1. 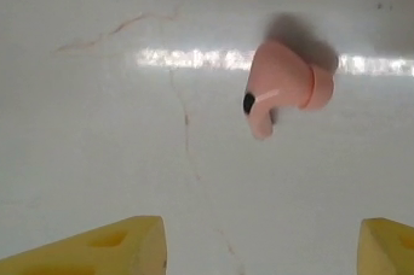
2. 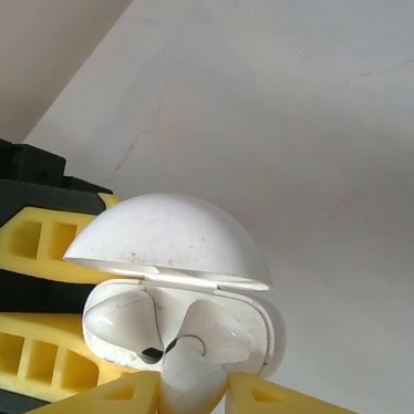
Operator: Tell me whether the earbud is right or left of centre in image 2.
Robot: Left.
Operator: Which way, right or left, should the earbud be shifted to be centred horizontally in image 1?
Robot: Left.
